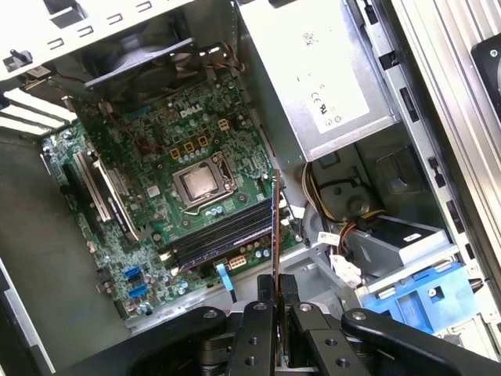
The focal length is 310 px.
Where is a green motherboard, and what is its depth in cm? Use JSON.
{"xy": [160, 175], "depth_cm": 37.4}
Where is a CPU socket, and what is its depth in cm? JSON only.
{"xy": [206, 182], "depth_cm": 37.2}
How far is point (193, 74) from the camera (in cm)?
29.6
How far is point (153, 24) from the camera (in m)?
0.226
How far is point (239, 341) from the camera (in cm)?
9.2
